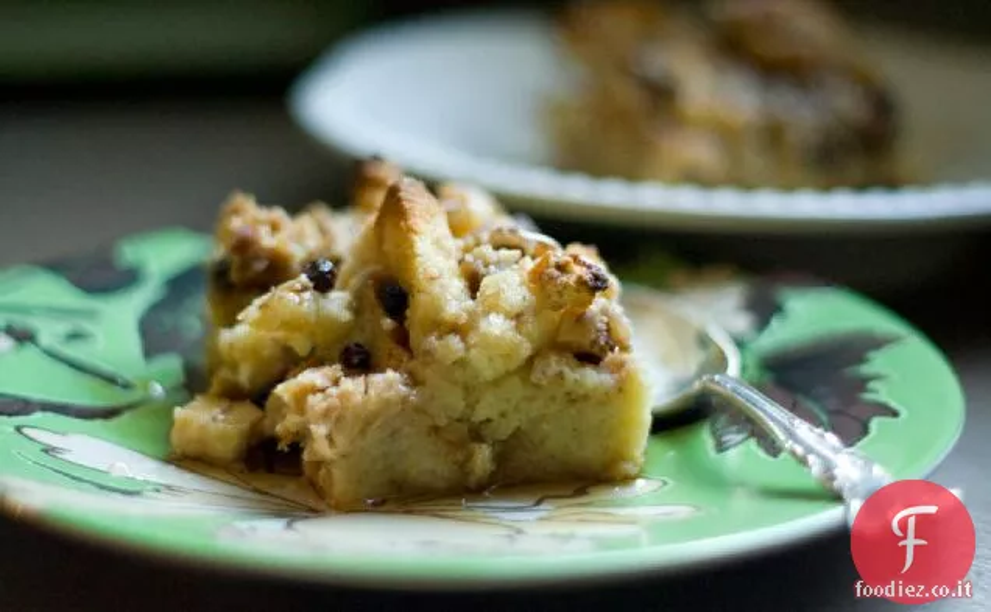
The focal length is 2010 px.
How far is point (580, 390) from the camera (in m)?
0.39
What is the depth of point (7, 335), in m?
0.43
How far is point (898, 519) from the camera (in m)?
0.37
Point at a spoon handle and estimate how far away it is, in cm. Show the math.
Pixel: (804, 443)
Opposite edges: (706, 376), (874, 491)
Size in the image = sqrt((874 - 706)^2 + (491 - 376)^2) = 204 px
True size: about 3.8 cm
Depth = focal length * true size / size in the image = 2010 * 3.8 / 204 = 37.4 cm
